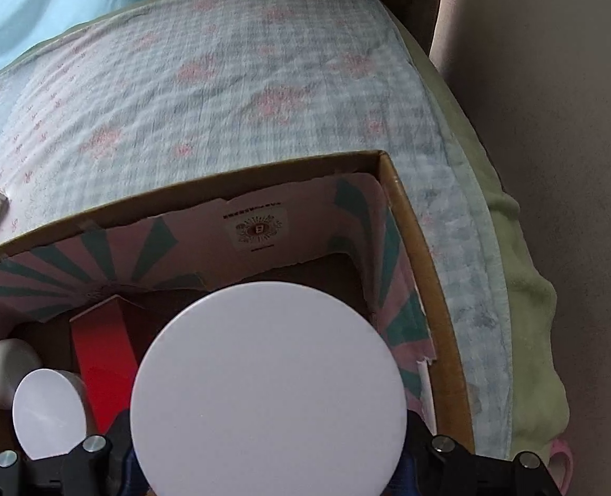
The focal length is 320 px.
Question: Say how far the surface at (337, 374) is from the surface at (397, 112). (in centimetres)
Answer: Approximately 26.2 centimetres.

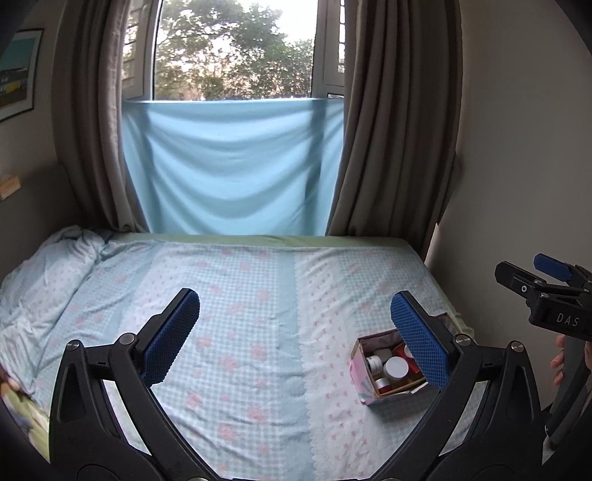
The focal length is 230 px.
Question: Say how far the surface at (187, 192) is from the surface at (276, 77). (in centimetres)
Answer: Approximately 76.9 centimetres.

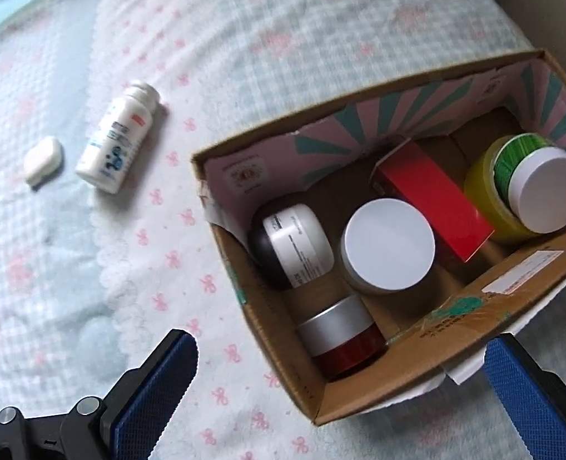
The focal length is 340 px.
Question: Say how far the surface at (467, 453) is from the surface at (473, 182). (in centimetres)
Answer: Approximately 24.0 centimetres.

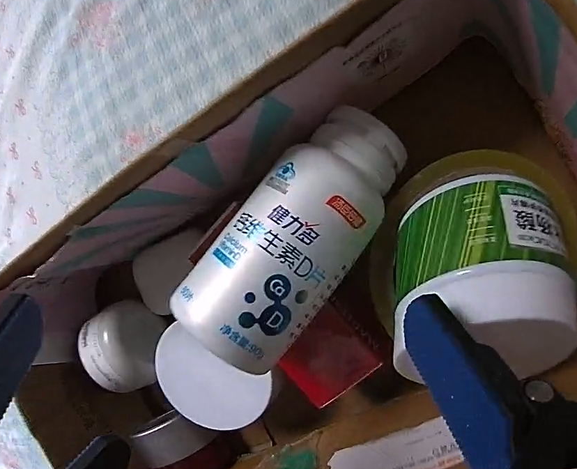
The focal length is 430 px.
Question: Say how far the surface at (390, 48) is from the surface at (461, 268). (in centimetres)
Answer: Approximately 8.3 centimetres.

